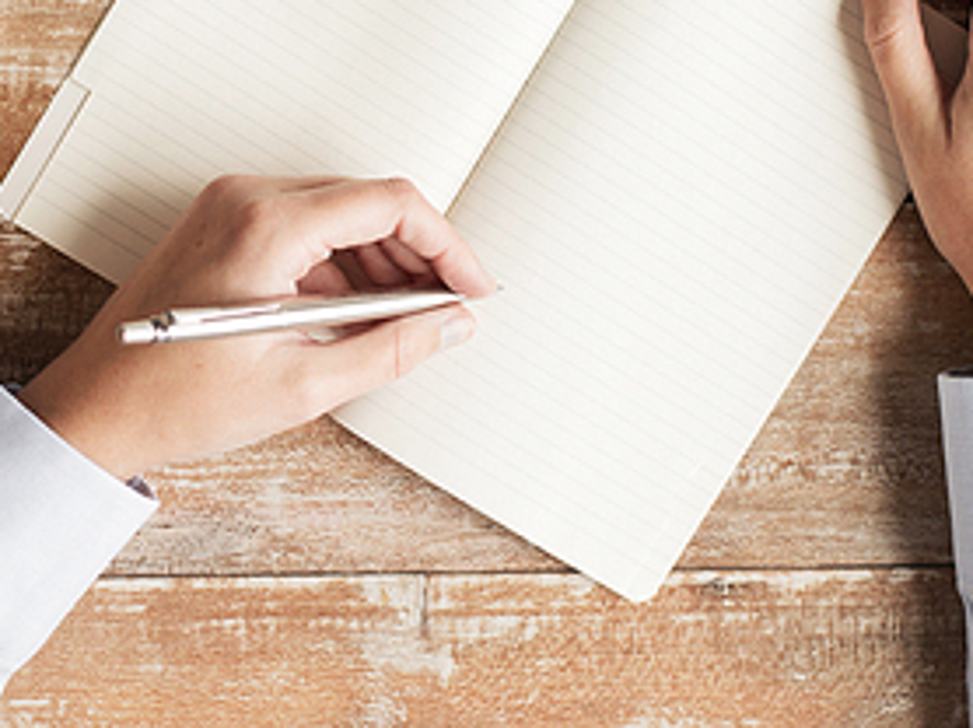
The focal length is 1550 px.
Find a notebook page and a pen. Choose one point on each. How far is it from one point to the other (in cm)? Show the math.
Notebook page: at (656, 236), depth ≈ 50.7 cm
Pen: at (281, 316), depth ≈ 42.5 cm
Difference in the image plane ≈ 11.5 cm
Depth difference = 50.7 - 42.5 = 8.2 cm
Straight-line distance = √(difference in the image plane² + depth difference²) = √(11.5² + 8.2²) = 14.1 cm
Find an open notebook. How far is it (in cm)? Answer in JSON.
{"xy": [502, 106], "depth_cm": 50.7}
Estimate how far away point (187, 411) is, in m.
0.458
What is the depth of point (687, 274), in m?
0.508
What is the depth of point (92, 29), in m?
0.509
